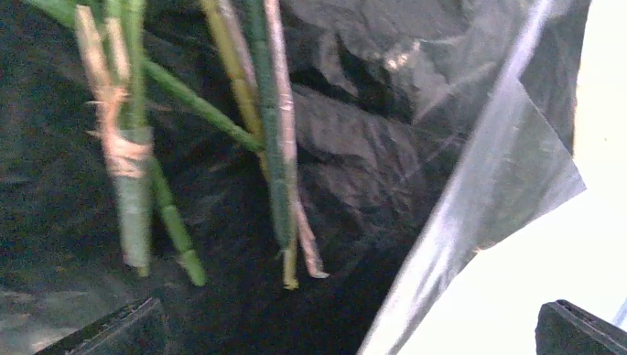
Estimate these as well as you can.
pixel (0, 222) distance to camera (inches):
5
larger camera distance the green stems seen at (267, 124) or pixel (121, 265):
green stems seen at (267, 124)
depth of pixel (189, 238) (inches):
6
